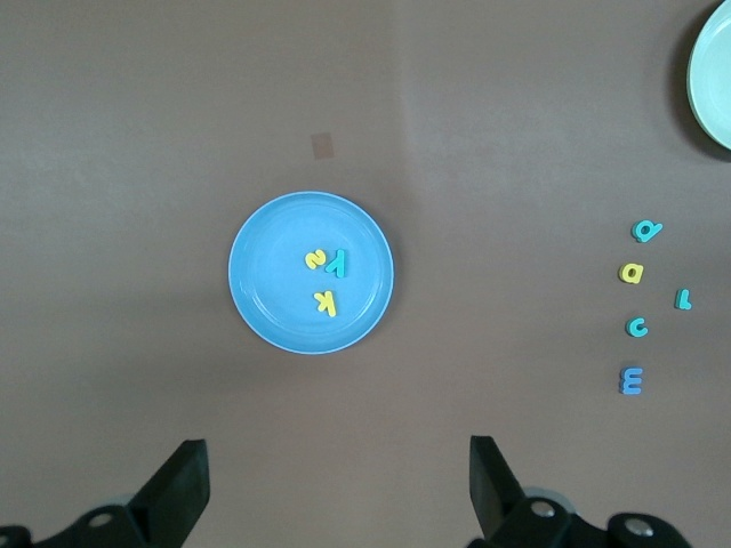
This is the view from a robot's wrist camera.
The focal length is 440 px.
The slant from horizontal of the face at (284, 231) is 8°.
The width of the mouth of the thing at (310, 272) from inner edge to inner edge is 187 millimetres.
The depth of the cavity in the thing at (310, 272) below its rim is 18 millimetres.
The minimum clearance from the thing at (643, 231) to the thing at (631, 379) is 165 millimetres.
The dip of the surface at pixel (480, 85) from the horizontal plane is 0°.
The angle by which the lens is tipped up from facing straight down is 8°.
